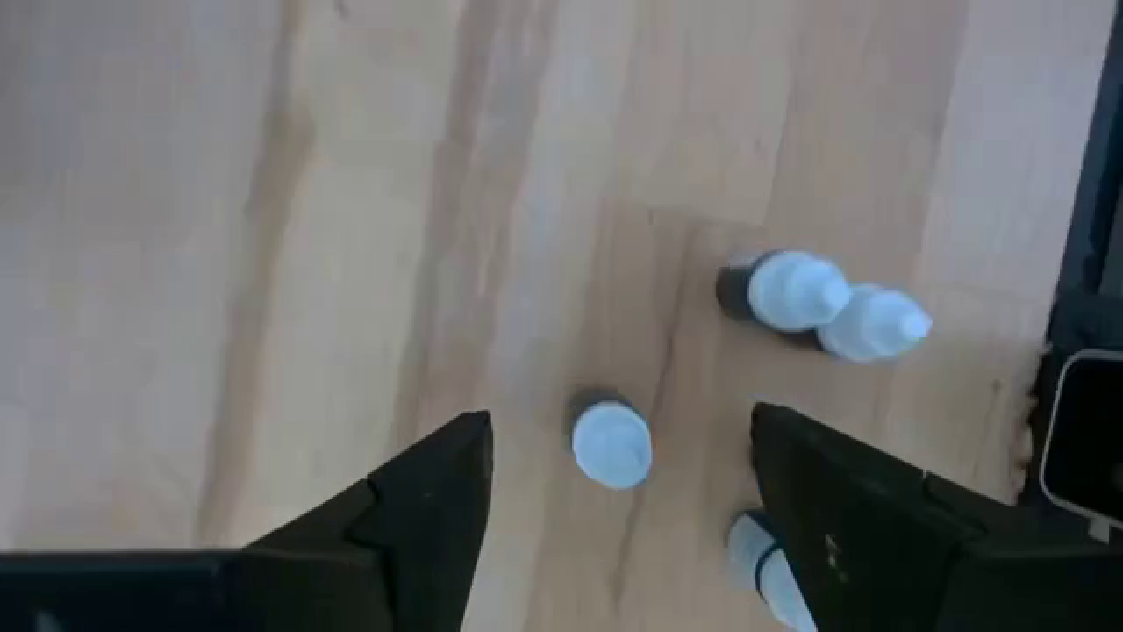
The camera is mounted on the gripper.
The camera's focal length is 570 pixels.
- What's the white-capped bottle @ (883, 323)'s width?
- 0.7 inches.
